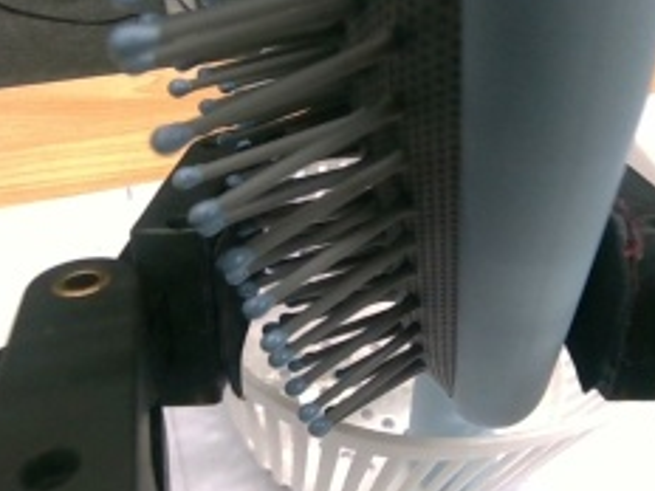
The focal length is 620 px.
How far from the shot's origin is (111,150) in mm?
307

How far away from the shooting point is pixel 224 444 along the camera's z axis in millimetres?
213

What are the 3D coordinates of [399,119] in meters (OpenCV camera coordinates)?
(0.009, -0.016, 0.075)

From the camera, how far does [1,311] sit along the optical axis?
235 mm

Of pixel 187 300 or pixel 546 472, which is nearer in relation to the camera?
pixel 187 300

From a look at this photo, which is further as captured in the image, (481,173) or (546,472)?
(546,472)

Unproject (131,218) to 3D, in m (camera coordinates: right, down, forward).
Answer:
(-0.082, -0.012, 0.262)

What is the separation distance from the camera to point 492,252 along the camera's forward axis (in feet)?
0.253

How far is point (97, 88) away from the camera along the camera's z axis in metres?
0.332

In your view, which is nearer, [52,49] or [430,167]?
[430,167]

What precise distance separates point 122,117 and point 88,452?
291 mm

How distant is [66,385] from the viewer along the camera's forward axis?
0.064 metres

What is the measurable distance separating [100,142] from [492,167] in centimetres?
27.8

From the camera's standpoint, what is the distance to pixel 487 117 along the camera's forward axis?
65 mm

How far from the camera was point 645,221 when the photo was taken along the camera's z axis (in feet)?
0.271

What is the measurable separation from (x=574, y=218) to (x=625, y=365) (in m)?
0.028

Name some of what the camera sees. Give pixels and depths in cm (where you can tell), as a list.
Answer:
- basket [399,458]
- upright hairbrush [526,134]: 6.5 cm

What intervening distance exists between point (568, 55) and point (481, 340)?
44 millimetres
